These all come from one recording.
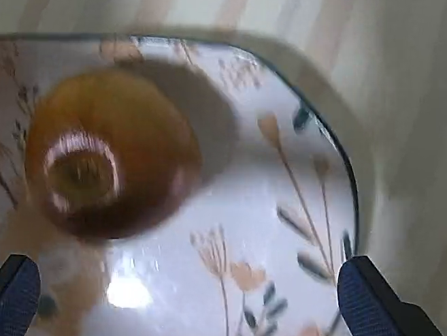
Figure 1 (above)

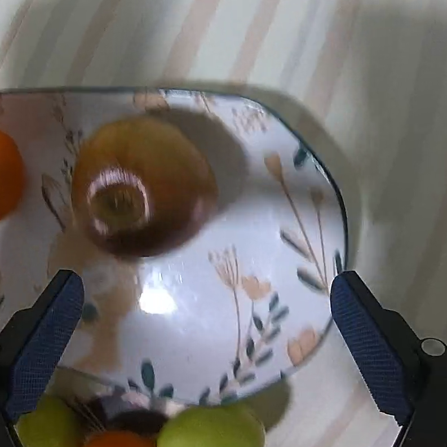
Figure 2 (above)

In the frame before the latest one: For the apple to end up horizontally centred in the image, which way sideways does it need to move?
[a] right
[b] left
a
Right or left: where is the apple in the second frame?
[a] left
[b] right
a
